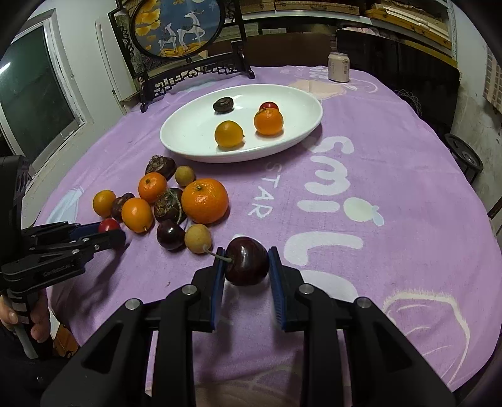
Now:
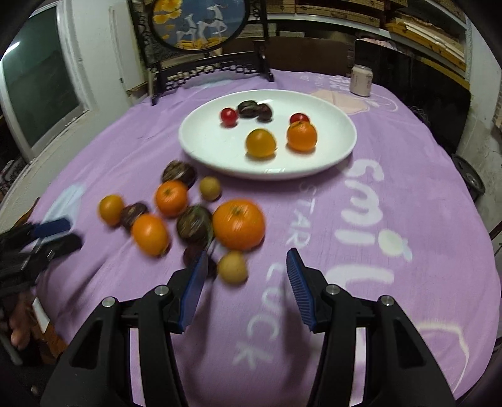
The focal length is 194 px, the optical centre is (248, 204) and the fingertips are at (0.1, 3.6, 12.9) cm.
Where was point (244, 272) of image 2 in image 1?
[207, 242]
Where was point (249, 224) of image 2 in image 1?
[211, 198]
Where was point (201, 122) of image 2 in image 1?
[179, 121]
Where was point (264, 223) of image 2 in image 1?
[228, 198]
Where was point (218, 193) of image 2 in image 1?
[191, 179]
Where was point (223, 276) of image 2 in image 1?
[188, 246]
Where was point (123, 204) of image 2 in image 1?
[113, 197]
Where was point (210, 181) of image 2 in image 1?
[183, 169]
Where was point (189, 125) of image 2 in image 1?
[169, 124]
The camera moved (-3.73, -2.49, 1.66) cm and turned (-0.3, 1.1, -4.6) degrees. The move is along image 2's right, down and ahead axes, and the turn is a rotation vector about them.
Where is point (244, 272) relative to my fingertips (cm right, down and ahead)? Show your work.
Same point in image 1: (207, 242)
Lens distortion: small
With the camera's turn undone = (207, 242) rotated by (0.3, -1.1, 4.6) degrees = (200, 238)
Shift in x = 200 - 244 = -44 px
Pixels from centre = 200 - 248 = -48 px
Depth = (focal length * move right - pixels from centre * move ahead) / shift = (194 * (-3.73) - (-48) * 1.66) / (-44) = (-723.62 - (-79.68)) / (-44) = -643.94 / (-44) = 14.6 cm
Right of the camera ≈ -0.3 cm
Down from the camera ≈ 5.4 cm
From the fingertips = (right, down, depth) - fingertips = (-0.3, 5.4, 14.6) - (0.1, 3.6, 12.9) = (-0.4, 1.8, 1.7) cm
Is that point where the fingertips would close? no
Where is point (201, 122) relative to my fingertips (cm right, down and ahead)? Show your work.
Same point in image 1: (179, 121)
Lens distortion: too large to triangulate
Depth by eye ≈ 29.1 cm
Right of the camera ≈ -7.8 cm
Down from the camera ≈ -13.5 cm
From the fingertips = (right, down, depth) - fingertips = (-7.8, -13.5, 29.1) - (0.1, 3.6, 12.9) = (-7.9, -17.1, 16.2) cm
Is that point where the fingertips would close? no
